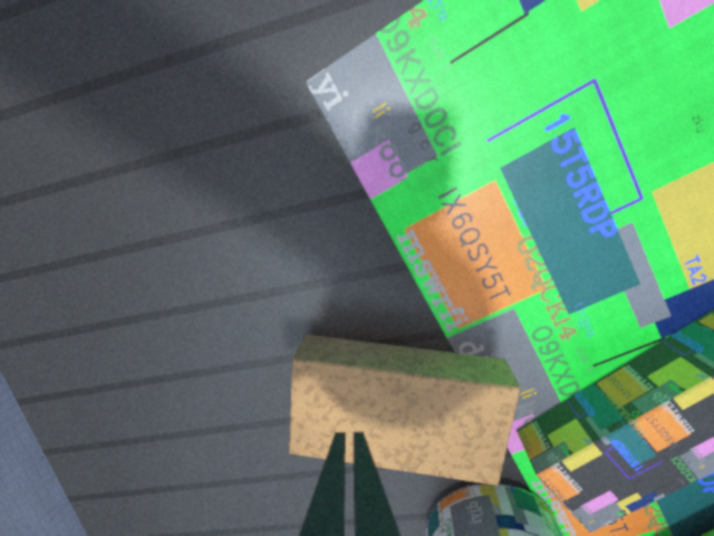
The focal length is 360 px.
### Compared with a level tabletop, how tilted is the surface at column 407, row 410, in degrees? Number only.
0

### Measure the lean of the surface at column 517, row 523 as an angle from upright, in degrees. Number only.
0

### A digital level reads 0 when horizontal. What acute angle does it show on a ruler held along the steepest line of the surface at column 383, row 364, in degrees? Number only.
89

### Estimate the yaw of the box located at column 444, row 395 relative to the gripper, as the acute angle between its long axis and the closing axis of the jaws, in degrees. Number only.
4

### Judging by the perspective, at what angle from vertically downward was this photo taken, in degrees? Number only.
17

